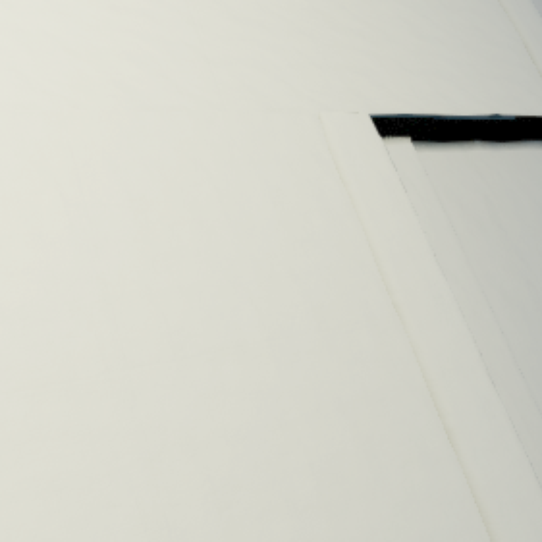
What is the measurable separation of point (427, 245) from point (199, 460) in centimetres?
158

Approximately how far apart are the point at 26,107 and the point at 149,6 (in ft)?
3.14

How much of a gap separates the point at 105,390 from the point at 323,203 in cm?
137

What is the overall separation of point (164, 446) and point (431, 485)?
3.61 ft

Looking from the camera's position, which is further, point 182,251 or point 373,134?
point 373,134

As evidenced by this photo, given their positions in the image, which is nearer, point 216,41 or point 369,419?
point 369,419

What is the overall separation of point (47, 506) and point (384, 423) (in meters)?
1.30

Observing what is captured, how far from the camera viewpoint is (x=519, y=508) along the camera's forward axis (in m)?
2.50

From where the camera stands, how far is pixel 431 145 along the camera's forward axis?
399cm

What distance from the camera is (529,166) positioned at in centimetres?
419

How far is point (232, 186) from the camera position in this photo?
301cm

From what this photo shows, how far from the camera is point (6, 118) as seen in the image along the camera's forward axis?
285 cm

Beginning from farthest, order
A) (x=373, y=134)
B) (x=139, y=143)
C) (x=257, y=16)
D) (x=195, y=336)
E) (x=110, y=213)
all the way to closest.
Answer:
1. (x=257, y=16)
2. (x=373, y=134)
3. (x=139, y=143)
4. (x=110, y=213)
5. (x=195, y=336)

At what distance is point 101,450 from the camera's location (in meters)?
2.25

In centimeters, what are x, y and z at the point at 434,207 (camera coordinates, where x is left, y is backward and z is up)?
(-99, -360, 37)

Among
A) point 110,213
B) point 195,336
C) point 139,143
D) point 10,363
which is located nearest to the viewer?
point 10,363

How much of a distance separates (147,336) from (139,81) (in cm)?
133

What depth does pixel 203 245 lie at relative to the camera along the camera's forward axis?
110 inches

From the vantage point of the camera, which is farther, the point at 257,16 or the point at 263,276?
the point at 257,16

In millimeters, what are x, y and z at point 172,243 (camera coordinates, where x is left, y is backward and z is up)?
(393, -2760, 105)

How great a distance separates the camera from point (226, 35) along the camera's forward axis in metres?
3.50

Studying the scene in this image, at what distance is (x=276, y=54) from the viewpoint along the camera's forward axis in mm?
3539

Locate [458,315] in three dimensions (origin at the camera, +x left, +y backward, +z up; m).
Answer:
(-0.94, -2.96, -0.23)
